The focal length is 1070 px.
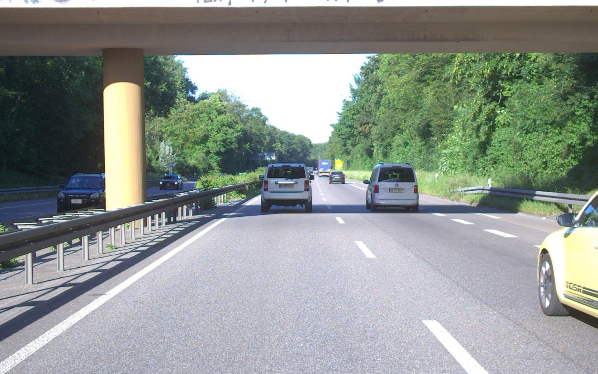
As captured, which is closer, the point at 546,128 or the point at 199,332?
the point at 199,332

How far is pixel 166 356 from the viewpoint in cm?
869

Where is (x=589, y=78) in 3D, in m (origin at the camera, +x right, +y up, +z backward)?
(12.58, 4.50, -45.97)

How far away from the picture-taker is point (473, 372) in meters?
8.10

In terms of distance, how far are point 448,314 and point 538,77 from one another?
1953 inches

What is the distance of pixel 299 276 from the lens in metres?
15.3

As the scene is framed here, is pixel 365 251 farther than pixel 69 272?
Yes

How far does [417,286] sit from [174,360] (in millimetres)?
6106

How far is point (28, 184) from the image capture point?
67212 millimetres

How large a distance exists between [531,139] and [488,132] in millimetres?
8426

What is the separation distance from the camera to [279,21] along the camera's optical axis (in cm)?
2737

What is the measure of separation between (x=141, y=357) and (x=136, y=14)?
61.9ft

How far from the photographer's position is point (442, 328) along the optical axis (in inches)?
408

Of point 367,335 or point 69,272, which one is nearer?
point 367,335

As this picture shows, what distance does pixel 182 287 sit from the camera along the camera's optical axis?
1365cm

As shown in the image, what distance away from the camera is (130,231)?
22.6 meters

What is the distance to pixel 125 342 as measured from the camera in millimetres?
9451

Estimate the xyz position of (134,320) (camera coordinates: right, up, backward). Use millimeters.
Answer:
(-1631, -1363, -10676)

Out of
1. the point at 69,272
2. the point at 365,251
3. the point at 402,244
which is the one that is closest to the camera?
the point at 69,272

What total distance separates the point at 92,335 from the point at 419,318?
338 centimetres

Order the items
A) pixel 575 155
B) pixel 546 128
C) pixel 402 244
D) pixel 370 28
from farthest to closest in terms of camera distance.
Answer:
pixel 546 128, pixel 575 155, pixel 370 28, pixel 402 244

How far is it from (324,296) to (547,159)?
128 feet

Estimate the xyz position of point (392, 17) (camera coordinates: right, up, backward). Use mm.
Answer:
(2457, 4215, -27365)
